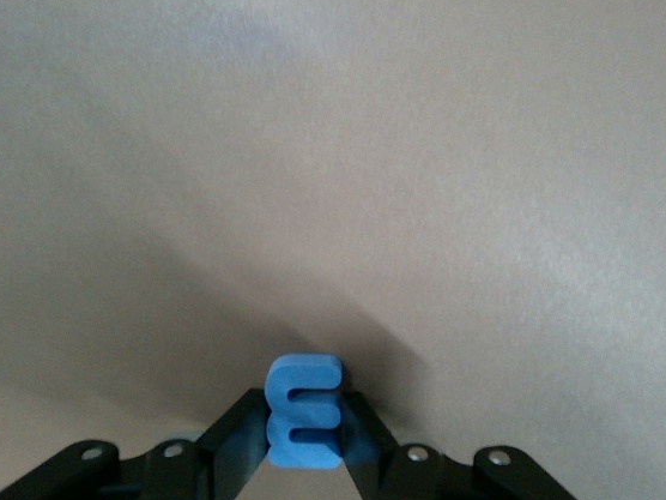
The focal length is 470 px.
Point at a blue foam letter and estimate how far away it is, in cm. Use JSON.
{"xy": [302, 422], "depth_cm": 13.9}
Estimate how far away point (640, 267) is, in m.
0.141
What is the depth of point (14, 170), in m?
0.140
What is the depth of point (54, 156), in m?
0.139
